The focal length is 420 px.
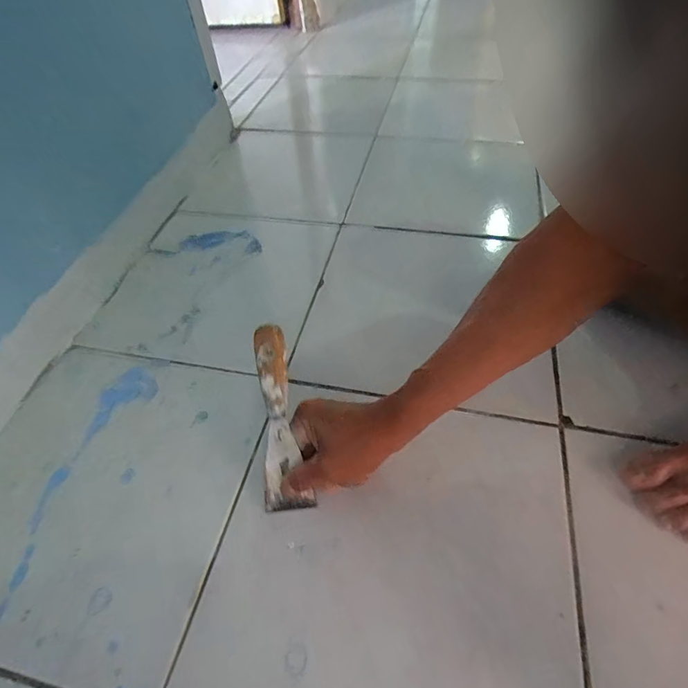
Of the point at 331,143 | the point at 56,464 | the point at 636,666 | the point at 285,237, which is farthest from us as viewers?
the point at 331,143

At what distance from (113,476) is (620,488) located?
48.4 centimetres

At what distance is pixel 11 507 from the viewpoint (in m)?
0.40

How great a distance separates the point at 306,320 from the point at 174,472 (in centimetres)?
22.7

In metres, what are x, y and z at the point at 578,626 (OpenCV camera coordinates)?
(0.181, 0.218, 0.323)

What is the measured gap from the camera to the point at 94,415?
0.47 meters

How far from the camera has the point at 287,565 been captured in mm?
359

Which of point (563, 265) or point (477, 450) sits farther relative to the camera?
point (477, 450)

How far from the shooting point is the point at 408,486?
1.322 feet

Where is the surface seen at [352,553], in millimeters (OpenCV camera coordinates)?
(8, 185, 370)

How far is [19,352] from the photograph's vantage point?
47.8 centimetres

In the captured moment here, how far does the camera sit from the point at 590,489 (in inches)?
15.00

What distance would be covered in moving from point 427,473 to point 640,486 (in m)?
0.19

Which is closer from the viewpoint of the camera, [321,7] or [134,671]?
[134,671]

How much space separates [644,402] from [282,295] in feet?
1.47

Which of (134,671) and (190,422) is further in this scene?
(190,422)

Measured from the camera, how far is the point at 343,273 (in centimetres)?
58.3

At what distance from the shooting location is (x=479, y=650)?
0.32 m

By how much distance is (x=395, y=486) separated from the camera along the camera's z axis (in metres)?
0.40

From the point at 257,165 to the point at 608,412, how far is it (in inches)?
30.23

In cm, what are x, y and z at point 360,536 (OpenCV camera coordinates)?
(1.5, 17.4, 37.9)

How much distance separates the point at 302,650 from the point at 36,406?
0.40 metres

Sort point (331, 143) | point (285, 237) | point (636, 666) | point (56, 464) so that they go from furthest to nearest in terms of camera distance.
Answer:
point (331, 143), point (285, 237), point (56, 464), point (636, 666)
